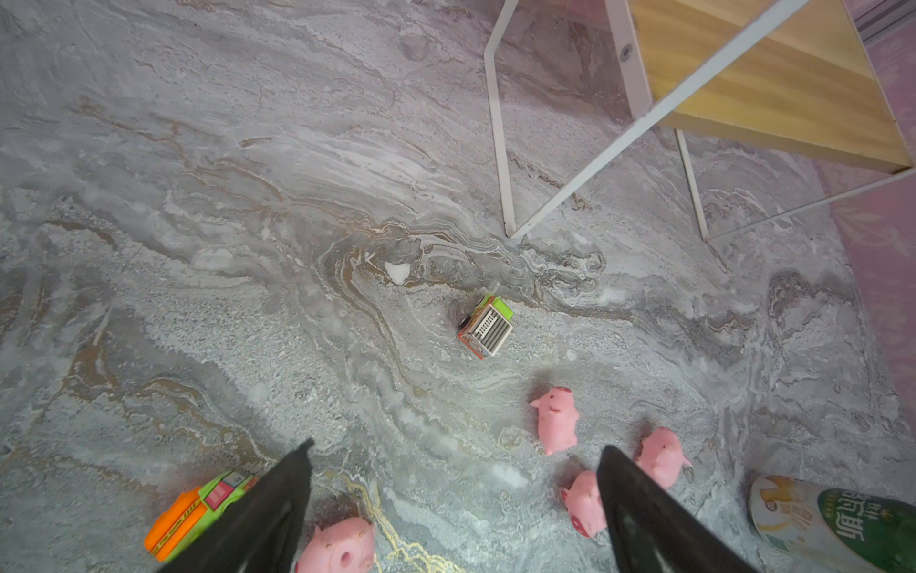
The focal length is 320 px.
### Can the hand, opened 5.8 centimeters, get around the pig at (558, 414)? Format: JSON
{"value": true}

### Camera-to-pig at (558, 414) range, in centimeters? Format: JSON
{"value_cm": 25.3}

